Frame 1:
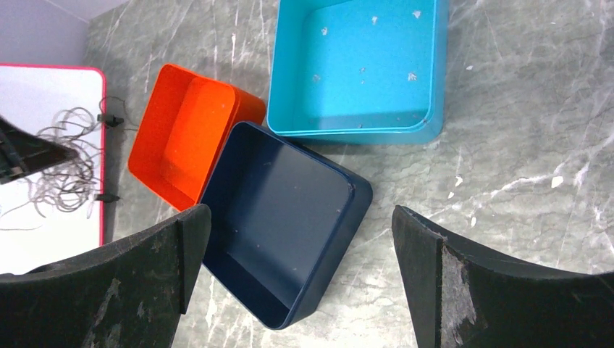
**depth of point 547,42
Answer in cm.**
28.5 centimeters

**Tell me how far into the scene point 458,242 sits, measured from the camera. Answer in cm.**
9.2 centimeters

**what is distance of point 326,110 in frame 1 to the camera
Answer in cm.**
39.0 centimeters

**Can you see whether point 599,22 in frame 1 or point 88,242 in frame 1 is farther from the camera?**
point 88,242 in frame 1

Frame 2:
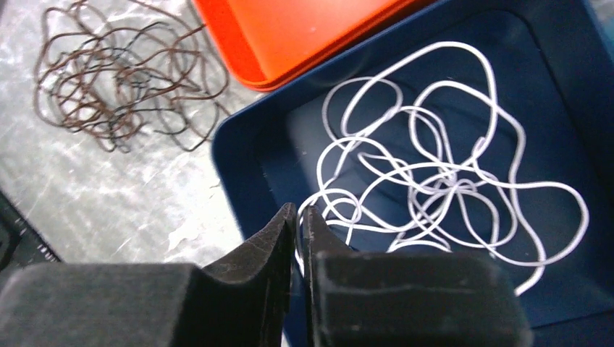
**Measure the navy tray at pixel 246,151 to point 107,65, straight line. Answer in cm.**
14.8 centimeters

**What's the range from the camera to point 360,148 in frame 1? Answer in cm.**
36.5 centimeters

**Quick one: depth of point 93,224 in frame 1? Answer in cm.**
58.4 centimeters

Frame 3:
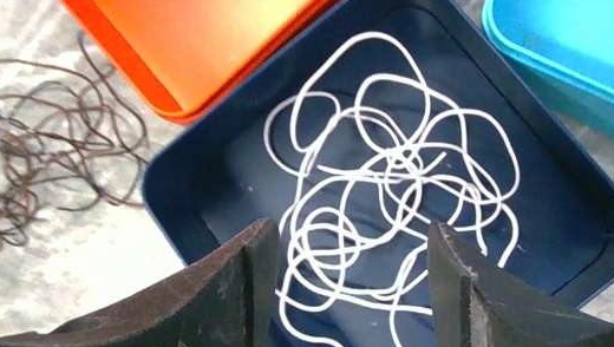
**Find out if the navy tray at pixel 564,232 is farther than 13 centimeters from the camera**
yes

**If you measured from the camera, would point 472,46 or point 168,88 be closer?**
point 472,46

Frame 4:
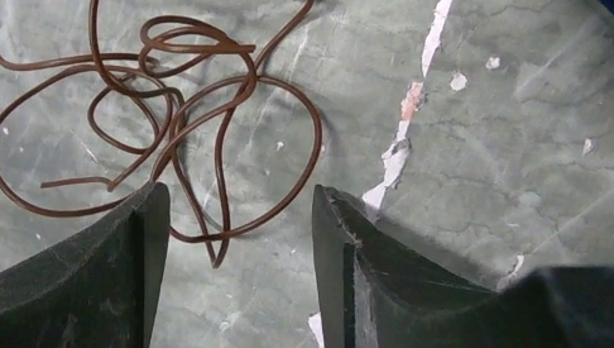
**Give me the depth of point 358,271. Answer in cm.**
8.7 centimeters

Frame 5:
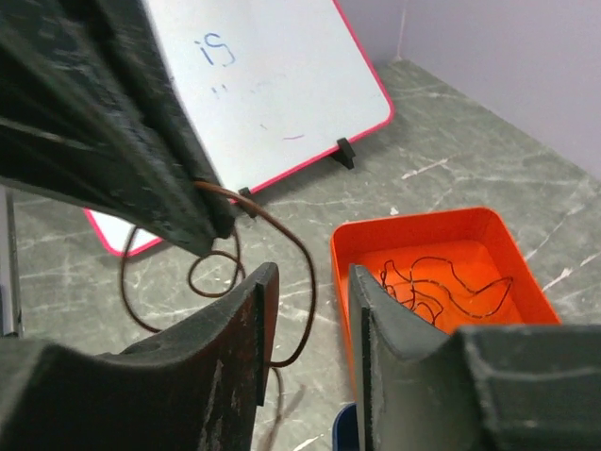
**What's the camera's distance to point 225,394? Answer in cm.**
7.2 centimeters

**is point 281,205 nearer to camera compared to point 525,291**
no

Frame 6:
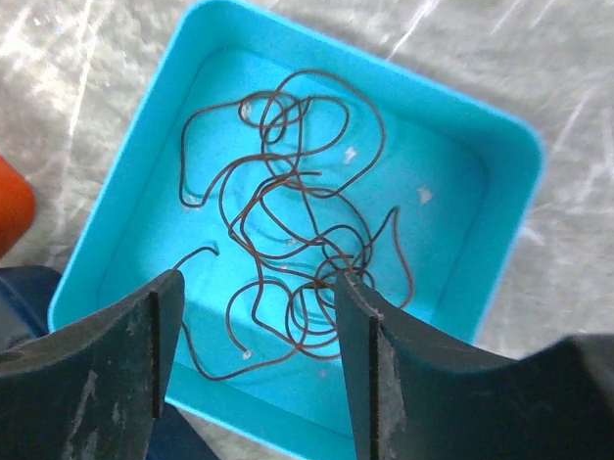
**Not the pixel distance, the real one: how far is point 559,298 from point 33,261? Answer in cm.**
31.1 centimeters

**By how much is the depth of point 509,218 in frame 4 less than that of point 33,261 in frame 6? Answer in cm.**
10.1 centimeters

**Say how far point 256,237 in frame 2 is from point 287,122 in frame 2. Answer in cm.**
13.3 centimeters

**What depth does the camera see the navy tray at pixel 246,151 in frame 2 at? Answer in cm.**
21.5 centimeters

